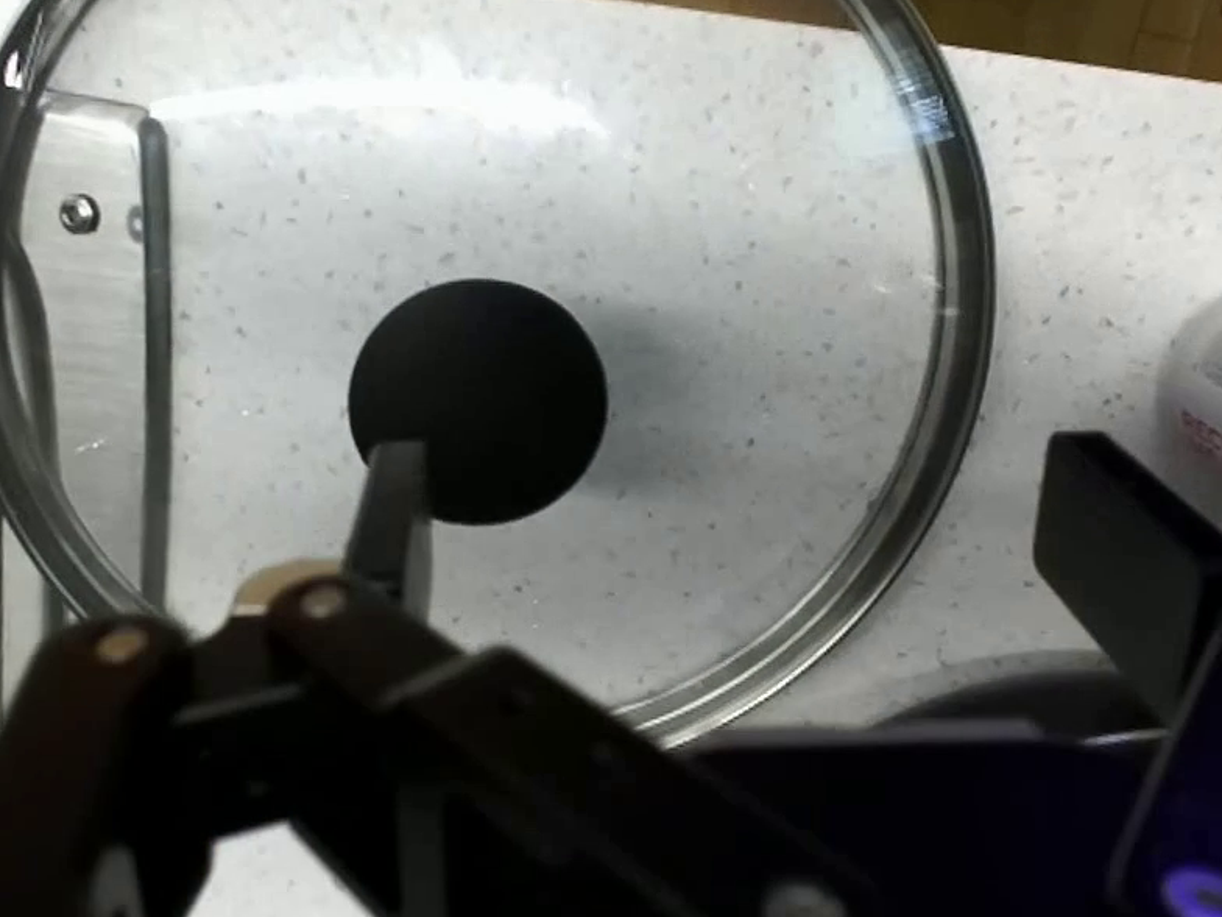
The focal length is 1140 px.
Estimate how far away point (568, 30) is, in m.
0.296
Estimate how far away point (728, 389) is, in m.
0.325
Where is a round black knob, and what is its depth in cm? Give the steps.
Location: (480, 381)
Opposite edges: (385, 318), (579, 477)
Apparent size = √((579 - 385)² + (477 - 318)²) = 251 px
Actual size ≈ 5.6 cm
Distance from the camera = focal length · actual size / apparent size = 1140 · 5.6 / 251 = 25.4 cm
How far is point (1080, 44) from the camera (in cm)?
107.6
